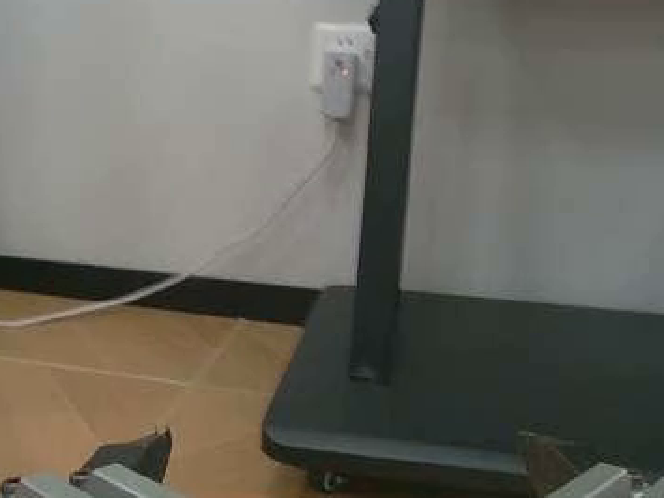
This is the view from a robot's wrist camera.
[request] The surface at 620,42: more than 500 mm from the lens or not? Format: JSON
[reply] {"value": true}
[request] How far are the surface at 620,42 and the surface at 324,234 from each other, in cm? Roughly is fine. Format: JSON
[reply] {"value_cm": 46}
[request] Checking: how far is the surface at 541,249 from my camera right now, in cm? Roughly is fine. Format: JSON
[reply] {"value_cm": 102}
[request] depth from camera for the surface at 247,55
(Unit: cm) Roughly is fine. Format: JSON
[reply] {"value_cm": 102}
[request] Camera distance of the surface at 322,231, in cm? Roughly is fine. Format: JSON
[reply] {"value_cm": 107}
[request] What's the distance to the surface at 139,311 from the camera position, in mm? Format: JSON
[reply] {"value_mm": 1114}
